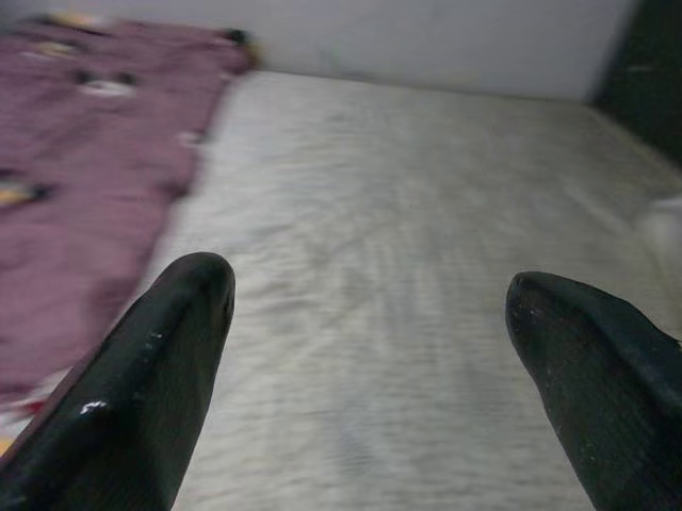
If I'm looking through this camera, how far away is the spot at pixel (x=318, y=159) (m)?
0.865
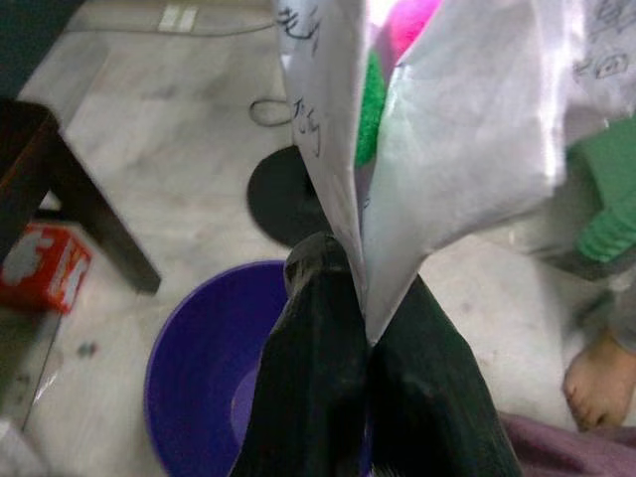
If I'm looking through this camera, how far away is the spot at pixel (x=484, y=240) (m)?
0.854
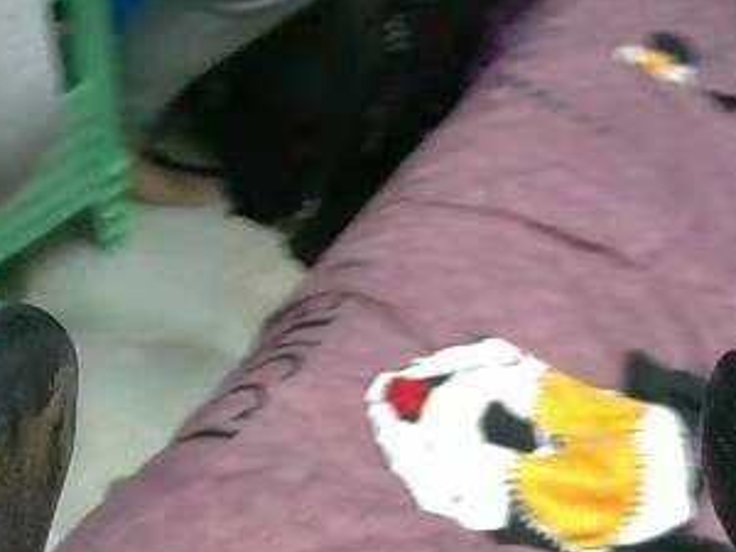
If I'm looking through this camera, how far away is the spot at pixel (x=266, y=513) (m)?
0.448
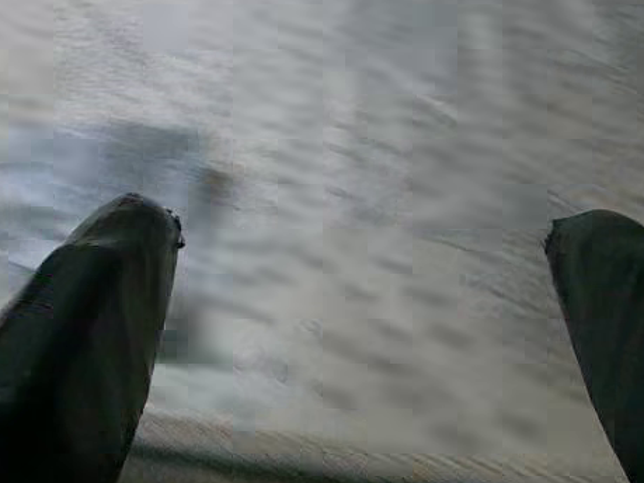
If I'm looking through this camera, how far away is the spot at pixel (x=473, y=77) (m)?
0.290
